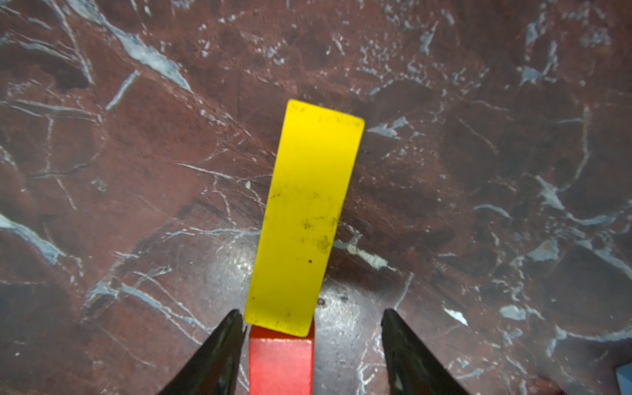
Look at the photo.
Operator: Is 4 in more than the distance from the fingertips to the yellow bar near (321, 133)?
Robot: Yes.
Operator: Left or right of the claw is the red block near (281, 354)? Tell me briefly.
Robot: Compared with the jaws, the red block near (281, 354) is off to the left.
